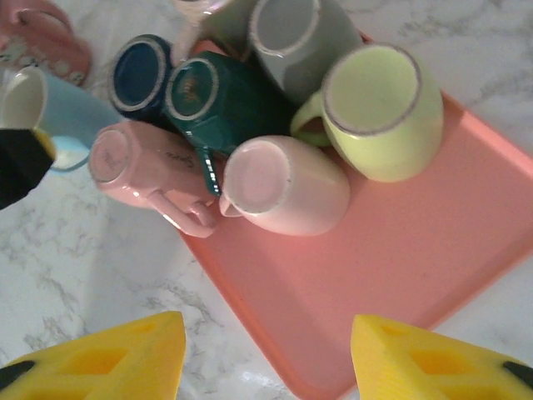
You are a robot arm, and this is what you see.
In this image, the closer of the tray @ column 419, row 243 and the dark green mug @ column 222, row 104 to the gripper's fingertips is the dark green mug.
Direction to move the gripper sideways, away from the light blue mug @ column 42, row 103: right.
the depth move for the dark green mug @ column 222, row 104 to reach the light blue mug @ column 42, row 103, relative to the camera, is farther
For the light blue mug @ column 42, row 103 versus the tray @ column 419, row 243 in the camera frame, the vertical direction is up.
